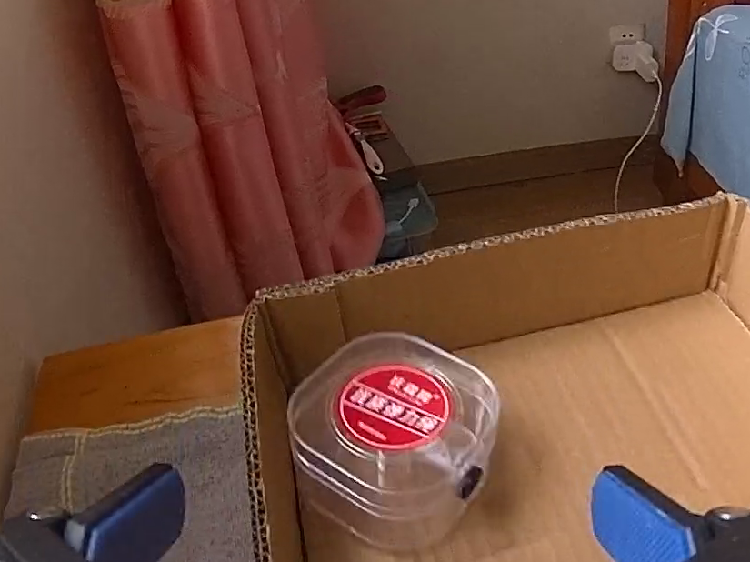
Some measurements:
deeper object, the cardboard box vs the white plastic container = the cardboard box
the white plastic container aperture needed = 8.3 centimetres
measured distance the cardboard box at x=676, y=344 to the white plastic container at x=394, y=422 = 16.6 centimetres
